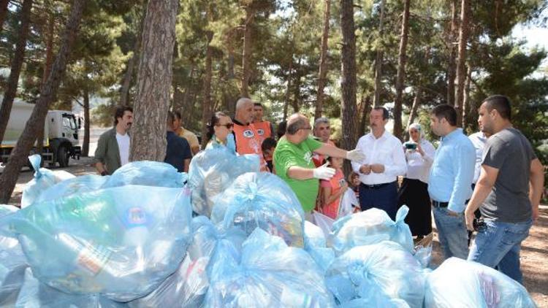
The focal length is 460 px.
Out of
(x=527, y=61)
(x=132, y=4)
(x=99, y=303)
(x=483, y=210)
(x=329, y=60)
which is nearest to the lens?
(x=99, y=303)

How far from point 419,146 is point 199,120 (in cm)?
3526

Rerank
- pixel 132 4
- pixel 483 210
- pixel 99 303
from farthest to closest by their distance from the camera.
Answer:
pixel 132 4 → pixel 483 210 → pixel 99 303

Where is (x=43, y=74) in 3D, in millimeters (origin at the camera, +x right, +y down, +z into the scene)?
(-8325, -2889, 16484)

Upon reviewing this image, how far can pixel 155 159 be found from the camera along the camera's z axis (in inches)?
154

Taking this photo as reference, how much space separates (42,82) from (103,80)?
11.2 feet

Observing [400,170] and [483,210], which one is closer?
[483,210]

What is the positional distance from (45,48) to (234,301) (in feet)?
53.9

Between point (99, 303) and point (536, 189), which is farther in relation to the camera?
point (536, 189)

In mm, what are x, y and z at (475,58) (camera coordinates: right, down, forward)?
(6377, -3021, 14461)

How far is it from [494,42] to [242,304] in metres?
17.8

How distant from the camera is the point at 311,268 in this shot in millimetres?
1812

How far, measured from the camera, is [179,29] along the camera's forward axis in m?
20.5

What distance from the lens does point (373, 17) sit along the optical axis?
19.7 metres

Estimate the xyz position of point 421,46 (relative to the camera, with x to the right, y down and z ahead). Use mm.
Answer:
(5896, -4316, 18281)

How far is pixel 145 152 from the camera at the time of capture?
3.84 metres

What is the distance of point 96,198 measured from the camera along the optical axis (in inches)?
69.7

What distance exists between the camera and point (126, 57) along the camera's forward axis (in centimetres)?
1975

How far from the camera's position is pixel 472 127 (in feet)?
59.1

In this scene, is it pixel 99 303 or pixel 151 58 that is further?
pixel 151 58

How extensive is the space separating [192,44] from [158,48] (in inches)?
777

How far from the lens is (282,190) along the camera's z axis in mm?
2424

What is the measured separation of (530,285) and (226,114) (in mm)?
3489
